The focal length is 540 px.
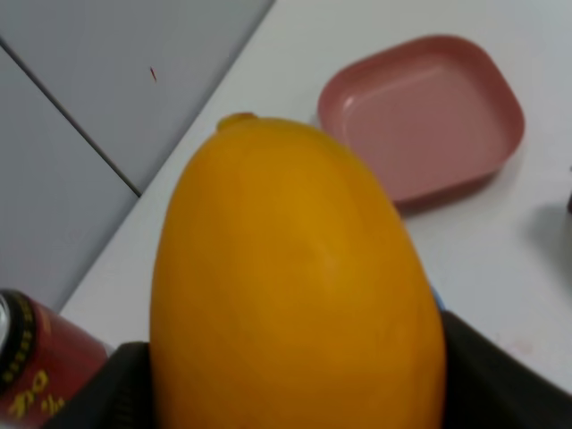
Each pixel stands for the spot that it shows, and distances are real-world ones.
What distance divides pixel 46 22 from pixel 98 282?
0.654 ft

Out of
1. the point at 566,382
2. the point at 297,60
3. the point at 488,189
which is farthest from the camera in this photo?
the point at 297,60

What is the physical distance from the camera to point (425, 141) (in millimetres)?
429

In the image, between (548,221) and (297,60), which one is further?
(297,60)

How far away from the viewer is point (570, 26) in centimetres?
45.0

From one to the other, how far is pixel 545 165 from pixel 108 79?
1.129ft

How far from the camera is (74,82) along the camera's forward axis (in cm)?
42.6

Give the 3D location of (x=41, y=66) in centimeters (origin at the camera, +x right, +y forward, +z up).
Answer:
(-17.7, 40.0, 10.5)

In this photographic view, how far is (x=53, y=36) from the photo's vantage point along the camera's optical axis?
0.401m

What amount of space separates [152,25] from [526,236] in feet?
1.141

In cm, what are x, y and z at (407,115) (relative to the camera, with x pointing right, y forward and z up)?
(10.2, 45.1, 7.9)

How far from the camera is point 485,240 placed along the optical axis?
0.366 meters

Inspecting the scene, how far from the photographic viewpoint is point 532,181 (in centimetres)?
38.0

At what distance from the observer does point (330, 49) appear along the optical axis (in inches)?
21.07

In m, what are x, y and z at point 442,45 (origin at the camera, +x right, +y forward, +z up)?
(0.134, 0.464, 0.141)

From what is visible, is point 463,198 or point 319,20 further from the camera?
point 319,20

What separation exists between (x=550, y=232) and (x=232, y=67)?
13.80 inches

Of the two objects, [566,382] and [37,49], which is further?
[37,49]

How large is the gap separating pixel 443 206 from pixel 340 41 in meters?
0.227

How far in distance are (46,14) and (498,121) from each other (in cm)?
33.9

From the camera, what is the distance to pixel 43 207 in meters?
0.436

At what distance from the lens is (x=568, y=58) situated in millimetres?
431

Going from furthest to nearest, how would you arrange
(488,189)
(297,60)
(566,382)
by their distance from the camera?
(297,60), (488,189), (566,382)
